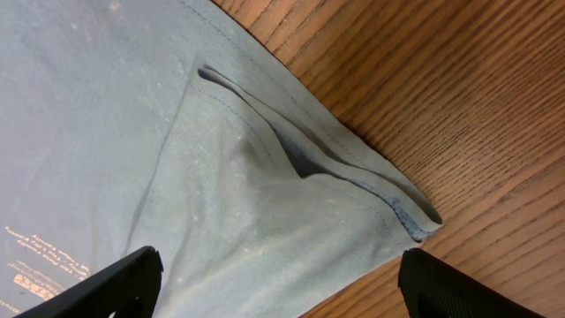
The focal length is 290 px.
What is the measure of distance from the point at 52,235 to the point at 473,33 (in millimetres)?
329

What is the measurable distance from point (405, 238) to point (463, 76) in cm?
10.3

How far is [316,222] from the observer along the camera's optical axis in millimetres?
190

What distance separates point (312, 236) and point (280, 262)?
36mm

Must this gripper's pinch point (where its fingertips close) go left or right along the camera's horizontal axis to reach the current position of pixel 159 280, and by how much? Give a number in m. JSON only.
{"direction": "left", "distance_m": 0.040}

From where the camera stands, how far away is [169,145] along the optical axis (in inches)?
7.22

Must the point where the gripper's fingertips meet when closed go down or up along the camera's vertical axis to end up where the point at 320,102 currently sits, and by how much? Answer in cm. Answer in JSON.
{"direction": "up", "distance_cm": 6.5}

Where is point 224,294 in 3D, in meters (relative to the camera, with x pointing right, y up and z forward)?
(-0.046, -0.114, 0.237)

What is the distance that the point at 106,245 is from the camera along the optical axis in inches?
9.27

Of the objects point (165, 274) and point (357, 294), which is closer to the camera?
point (357, 294)

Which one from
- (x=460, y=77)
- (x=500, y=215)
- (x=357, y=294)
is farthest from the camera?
(x=357, y=294)

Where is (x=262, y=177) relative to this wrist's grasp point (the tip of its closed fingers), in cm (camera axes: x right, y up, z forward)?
(-1.1, 2.2, 8.7)

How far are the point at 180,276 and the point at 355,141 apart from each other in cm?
18.1

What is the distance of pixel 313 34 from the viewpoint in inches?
5.56

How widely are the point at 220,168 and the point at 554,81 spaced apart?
0.180 meters

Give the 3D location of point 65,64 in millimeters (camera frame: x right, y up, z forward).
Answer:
(-130, 56, 172)

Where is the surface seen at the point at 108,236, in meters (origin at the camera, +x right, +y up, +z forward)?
(-0.140, -0.064, 0.231)

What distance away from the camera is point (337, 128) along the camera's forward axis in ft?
0.524

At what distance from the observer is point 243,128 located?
6.67 inches

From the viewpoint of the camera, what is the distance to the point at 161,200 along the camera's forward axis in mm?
205

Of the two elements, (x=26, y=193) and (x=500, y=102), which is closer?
(x=500, y=102)

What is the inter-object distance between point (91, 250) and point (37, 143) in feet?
0.323

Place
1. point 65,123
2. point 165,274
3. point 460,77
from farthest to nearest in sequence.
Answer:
point 165,274 > point 65,123 > point 460,77

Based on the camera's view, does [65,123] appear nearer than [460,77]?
No

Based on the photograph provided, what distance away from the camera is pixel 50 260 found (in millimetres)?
257

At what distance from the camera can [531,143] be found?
14.6 centimetres

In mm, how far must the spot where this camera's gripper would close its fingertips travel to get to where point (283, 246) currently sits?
112
